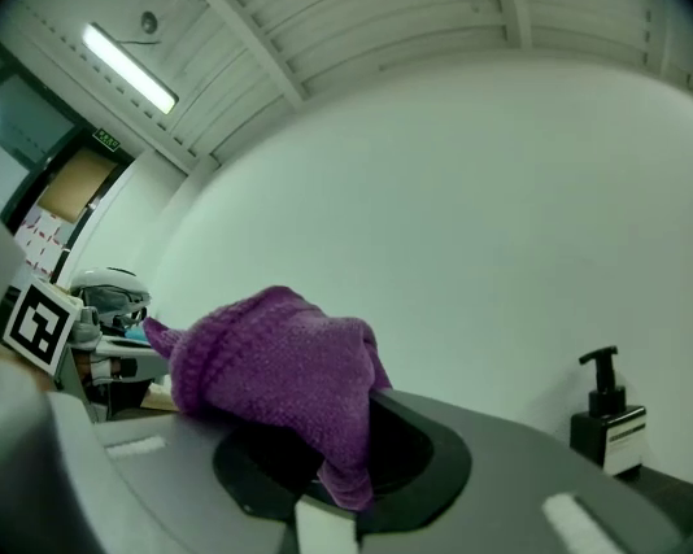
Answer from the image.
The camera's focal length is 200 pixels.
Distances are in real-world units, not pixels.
The vector from the spot at pixel (335,221) to the spot at pixel (236,288) has a length of 34 centimeters.
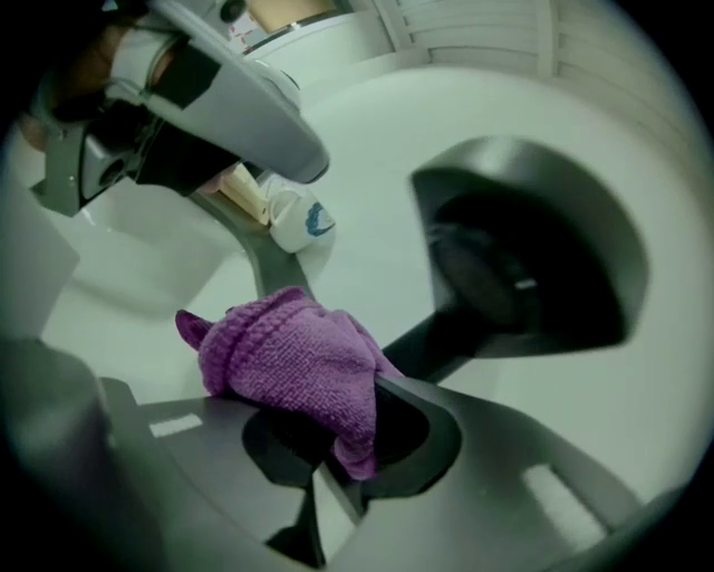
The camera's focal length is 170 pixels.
The vector from the spot at pixel (382,385) to the spot at pixel (337,294) has a length of 16 centimeters.
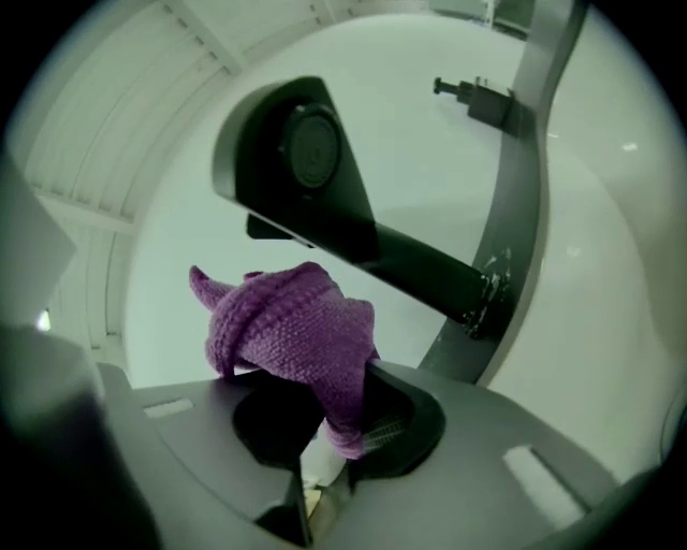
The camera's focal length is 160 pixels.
The vector from the spot at pixel (369,167) to the spot at pixel (469,210) has a length of 15 centimeters.
